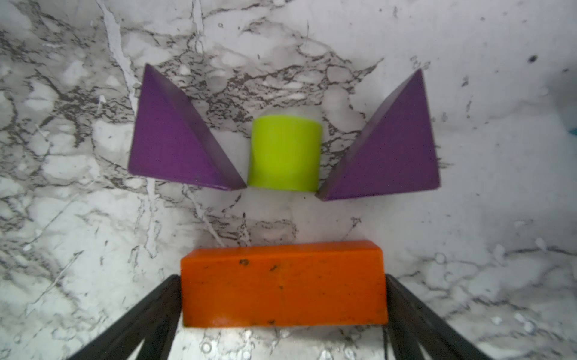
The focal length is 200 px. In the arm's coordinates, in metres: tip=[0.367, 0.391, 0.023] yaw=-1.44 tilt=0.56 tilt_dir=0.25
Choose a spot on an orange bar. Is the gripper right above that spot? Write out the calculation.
Orange bar: pixel (282, 290)
Where the gripper would land: (284, 291)
Offset right in the image ≈ 0.000 m
Offset up in the image ≈ 0.004 m
Image right, in the arm's axes = (cos(yaw), sin(yaw)) = (cos(-1.44), sin(-1.44)) = (0.130, -0.991)
Image up, in the arm's axes = (-sin(yaw), cos(yaw)) = (0.991, 0.130)
Move = offset right × image right + offset up × image up = 0.000 × (0.130, -0.991) + 0.004 × (0.991, 0.130) = (0.004, 0.001) m
Goal = tip + move = (0.367, 0.391) + (0.004, 0.001) = (0.371, 0.392) m
Length of the move = √(0.004² + 0.001²) = 0.004 m
Lined up (within 0.02 m)? 0.004 < 0.02, so yes
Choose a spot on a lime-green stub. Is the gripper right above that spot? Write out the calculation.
Lime-green stub: pixel (286, 153)
Where the gripper would land: (284, 291)
Offset right in the image ≈ 0.001 m
Offset up in the image ≈ 0.058 m
Image right, in the arm's axes = (cos(yaw), sin(yaw)) = (cos(-1.44), sin(-1.44)) = (0.130, -0.991)
Image up, in the arm's axes = (-sin(yaw), cos(yaw)) = (0.991, 0.130)
Move = offset right × image right + offset up × image up = 0.001 × (0.130, -0.991) + 0.058 × (0.991, 0.130) = (0.058, 0.007) m
Goal = tip + move = (0.367, 0.391) + (0.058, 0.007) = (0.425, 0.398) m
Length of the move = √(0.058² + 0.007²) = 0.058 m
Lined up (within 0.02 m)? 0.058 ≥ 0.02, so no
